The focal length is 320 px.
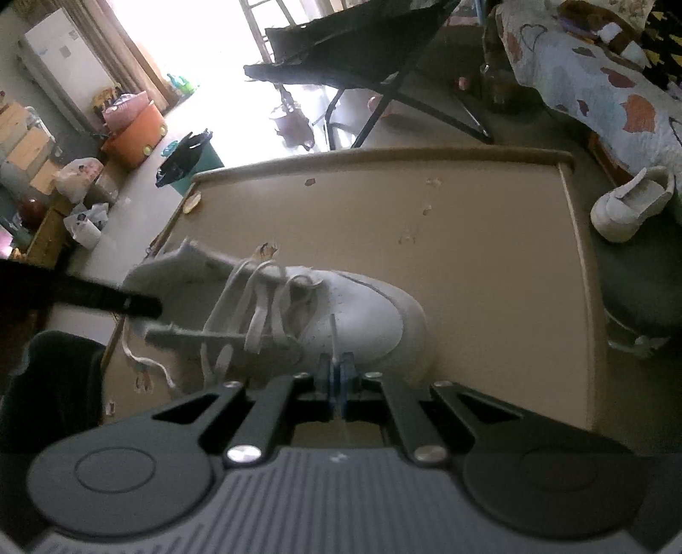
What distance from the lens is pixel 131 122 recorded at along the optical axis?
1.628 m

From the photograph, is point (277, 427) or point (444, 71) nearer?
point (277, 427)

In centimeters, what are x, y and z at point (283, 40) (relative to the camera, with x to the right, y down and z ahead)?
(-19.1, -86.7, 85.3)

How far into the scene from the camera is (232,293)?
6.74 inches

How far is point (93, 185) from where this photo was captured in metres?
1.491

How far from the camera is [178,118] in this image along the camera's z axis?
208.4 cm

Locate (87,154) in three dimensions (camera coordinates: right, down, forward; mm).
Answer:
(-1814, -958, 1600)

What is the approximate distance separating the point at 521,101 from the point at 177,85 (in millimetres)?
2926

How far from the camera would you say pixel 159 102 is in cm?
221.3

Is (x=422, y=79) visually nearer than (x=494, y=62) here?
No

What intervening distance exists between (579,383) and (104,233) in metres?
2.066

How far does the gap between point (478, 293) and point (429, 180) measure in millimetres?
123

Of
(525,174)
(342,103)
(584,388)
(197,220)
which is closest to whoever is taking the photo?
(584,388)

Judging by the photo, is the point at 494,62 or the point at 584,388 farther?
the point at 494,62

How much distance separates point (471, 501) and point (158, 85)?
3339 mm

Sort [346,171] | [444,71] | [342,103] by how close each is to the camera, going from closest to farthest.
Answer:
[346,171] → [444,71] → [342,103]

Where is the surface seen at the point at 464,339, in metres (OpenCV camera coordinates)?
(0.083, 0.034, 0.194)

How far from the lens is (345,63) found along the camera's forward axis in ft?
2.160

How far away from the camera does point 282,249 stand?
0.936 feet

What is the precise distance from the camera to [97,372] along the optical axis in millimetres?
281

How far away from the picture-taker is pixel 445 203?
25.4 centimetres

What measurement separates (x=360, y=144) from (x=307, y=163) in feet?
2.002

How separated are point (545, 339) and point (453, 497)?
0.578ft
